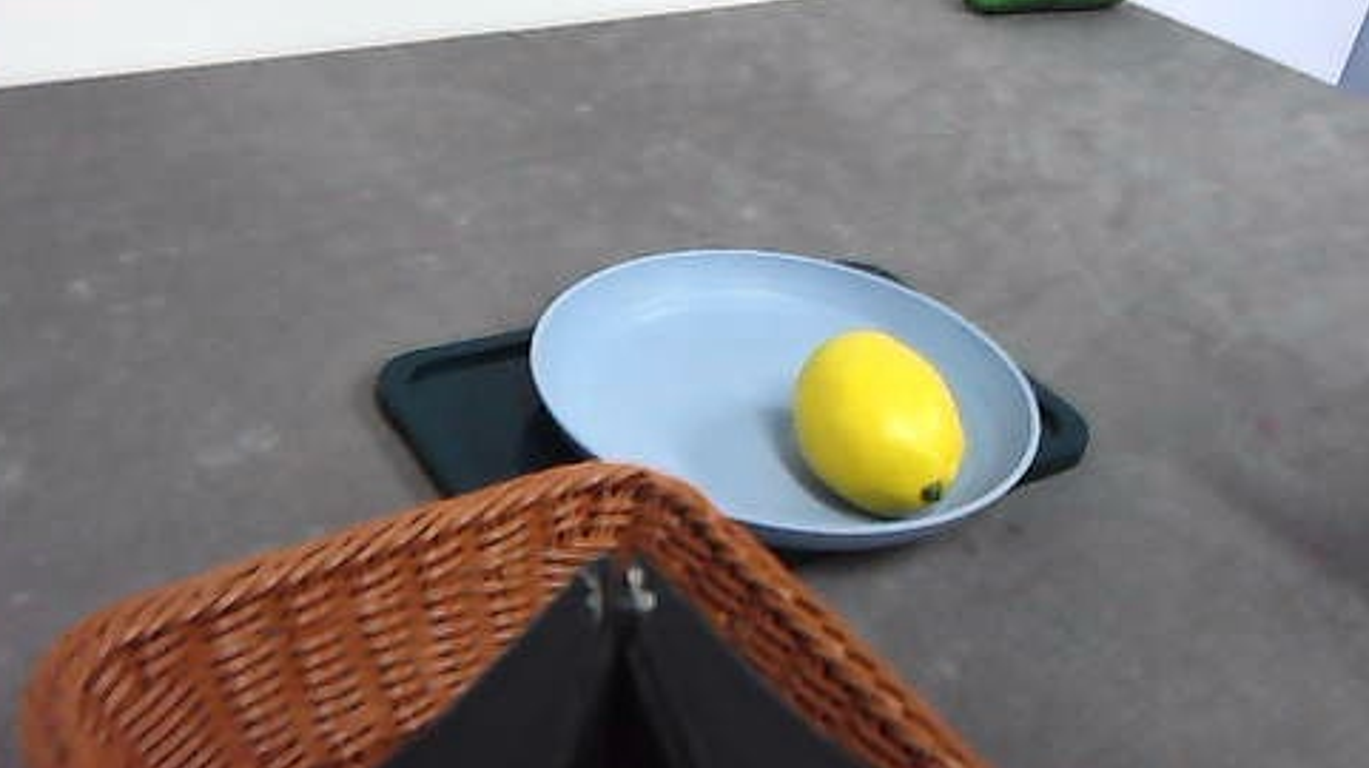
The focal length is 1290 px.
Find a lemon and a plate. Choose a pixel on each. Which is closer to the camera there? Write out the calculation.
Lemon: pixel (878, 430), depth: about 45.7 cm
Plate: pixel (664, 359), depth: about 55.8 cm
Comparison: 45.7 < 55.8
Closer to the camera: lemon
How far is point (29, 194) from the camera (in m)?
0.63
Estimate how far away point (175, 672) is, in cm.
33.4
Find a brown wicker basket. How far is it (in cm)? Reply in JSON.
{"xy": [209, 709], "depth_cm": 34.0}
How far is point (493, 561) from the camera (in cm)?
38.2
